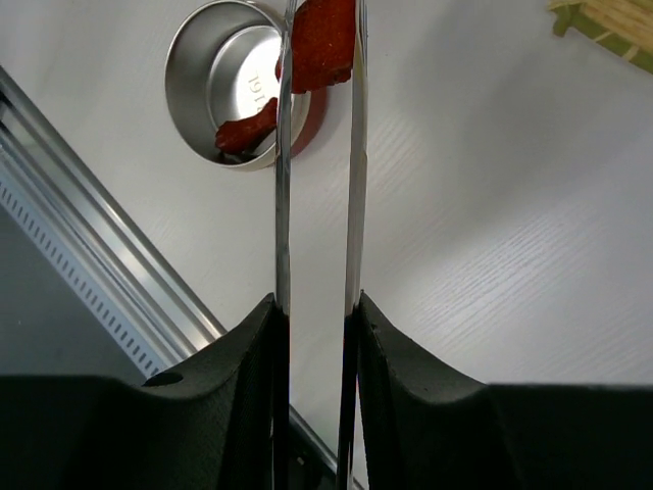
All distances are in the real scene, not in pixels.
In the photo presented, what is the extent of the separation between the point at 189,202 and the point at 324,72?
0.26 metres

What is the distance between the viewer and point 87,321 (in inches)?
18.72

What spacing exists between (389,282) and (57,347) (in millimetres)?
451

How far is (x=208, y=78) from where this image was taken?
0.32 m

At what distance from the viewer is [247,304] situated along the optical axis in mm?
381

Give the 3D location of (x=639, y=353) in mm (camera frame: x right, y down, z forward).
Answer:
(211, 71, 266)

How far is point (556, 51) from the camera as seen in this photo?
24.4 centimetres

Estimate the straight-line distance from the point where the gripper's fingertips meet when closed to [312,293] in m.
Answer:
0.20

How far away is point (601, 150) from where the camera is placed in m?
0.25

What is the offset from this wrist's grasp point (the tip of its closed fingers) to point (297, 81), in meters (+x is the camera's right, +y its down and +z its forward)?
(-0.007, -0.084, 0.004)

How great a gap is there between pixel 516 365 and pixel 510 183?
0.14 metres

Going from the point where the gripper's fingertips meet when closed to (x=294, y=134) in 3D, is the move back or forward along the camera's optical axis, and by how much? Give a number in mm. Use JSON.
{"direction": "forward", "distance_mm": 131}

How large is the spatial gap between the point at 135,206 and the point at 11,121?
19.4 centimetres

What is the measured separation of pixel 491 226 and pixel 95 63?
0.39 meters

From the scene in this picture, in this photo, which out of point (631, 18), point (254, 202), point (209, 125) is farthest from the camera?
point (254, 202)

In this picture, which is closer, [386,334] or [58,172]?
[386,334]

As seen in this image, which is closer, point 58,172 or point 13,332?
point 58,172

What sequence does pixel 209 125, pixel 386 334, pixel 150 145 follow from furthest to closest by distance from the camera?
1. pixel 150 145
2. pixel 209 125
3. pixel 386 334

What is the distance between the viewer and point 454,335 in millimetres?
311

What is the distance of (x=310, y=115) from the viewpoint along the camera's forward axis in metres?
0.30

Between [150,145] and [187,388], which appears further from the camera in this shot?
[150,145]

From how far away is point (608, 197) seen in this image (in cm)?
25.1

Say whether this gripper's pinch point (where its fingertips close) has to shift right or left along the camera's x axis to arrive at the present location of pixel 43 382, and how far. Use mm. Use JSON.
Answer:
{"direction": "left", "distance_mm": 21}

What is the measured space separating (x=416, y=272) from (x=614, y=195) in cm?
13.8

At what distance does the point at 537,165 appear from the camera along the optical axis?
26.2 centimetres

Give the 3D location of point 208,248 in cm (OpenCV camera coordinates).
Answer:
(-11.3, 0.0, 38.3)

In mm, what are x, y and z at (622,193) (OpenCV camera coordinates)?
(186, -35, 248)
